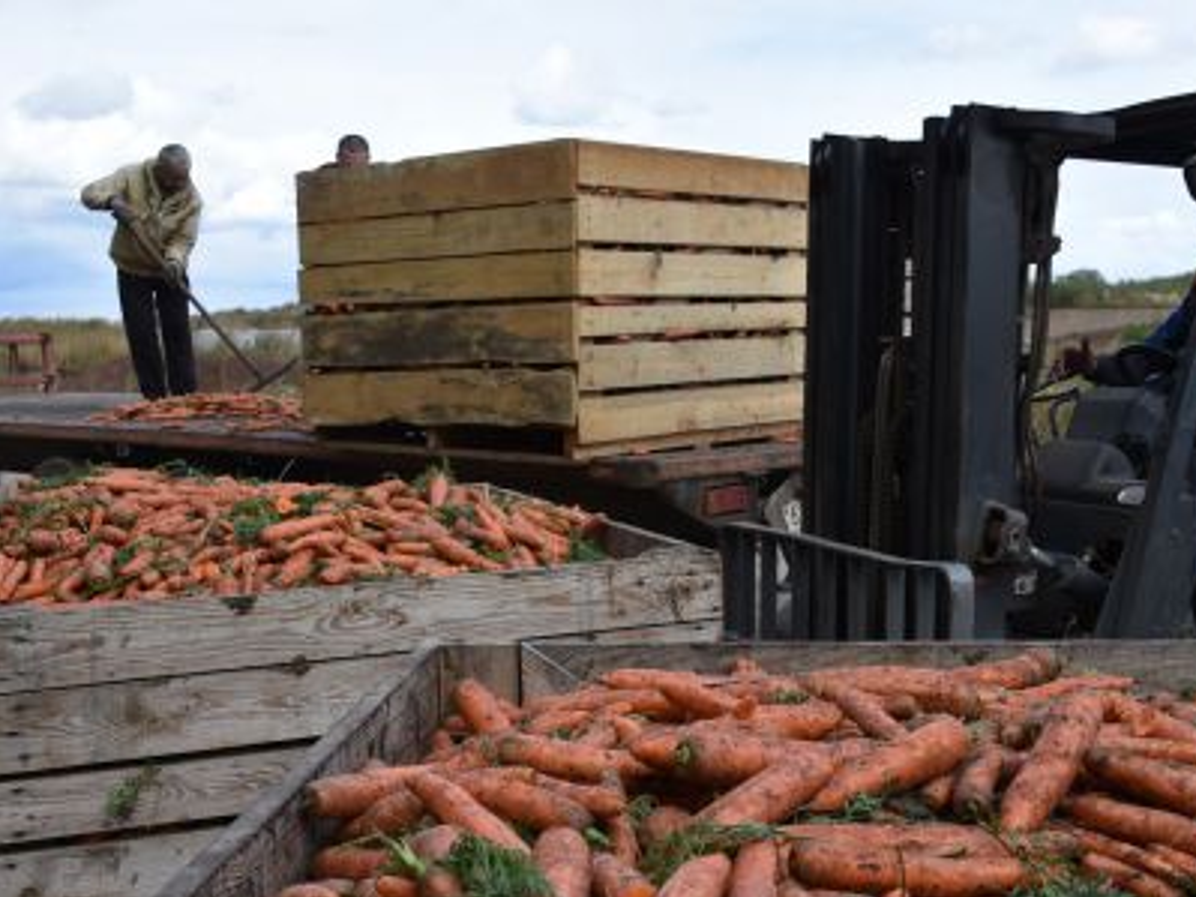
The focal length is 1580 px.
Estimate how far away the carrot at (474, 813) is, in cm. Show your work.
Opposite edges: (421, 769), (529, 855)
Physical size ≈ 26.2 cm
Size in pixels = √((529 − 421)² + (855 − 769)²) = 138 px
Distance = focal length × physical size ÷ size in pixels = 1580 × 26.2 ÷ 138 = 300.0 cm
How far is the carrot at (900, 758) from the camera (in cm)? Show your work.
Opposite edges: (811, 809), (970, 730)
Physical size ≈ 37.1 cm
Size in pixels = √((970 − 811)² + (809 − 730)²) = 178 px
Distance = focal length × physical size ÷ size in pixels = 1580 × 37.1 ÷ 178 = 329.3 cm
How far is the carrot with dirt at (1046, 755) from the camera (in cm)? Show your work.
Opposite edges: (1091, 691), (1013, 834)
Physical size ≈ 33.8 cm
Size in pixels = √((1091 − 1013)² + (834 − 691)²) = 163 px
Distance = focal length × physical size ÷ size in pixels = 1580 × 33.8 ÷ 163 = 327.6 cm
